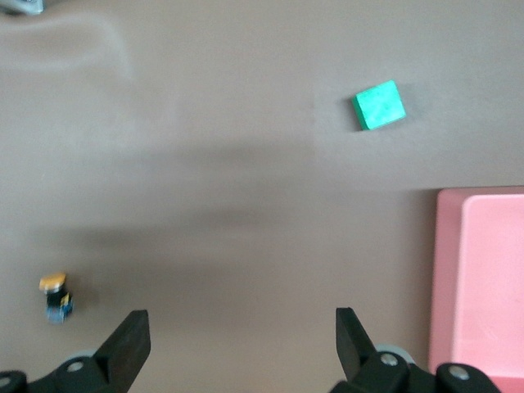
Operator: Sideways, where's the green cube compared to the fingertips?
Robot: 6.3 inches to the right
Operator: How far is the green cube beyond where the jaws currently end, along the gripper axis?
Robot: 9.9 inches
